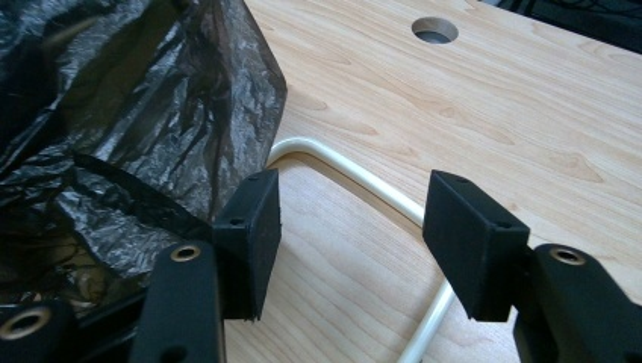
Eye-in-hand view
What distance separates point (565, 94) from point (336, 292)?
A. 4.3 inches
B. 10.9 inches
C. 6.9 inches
B
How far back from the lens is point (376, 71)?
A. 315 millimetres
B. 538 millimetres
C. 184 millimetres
A
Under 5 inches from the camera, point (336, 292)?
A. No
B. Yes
A
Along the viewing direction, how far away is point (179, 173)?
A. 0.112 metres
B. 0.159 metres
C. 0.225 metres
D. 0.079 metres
A
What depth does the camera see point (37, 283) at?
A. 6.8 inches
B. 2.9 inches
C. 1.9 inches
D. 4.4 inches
D
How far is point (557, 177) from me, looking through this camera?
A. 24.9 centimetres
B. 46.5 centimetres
A
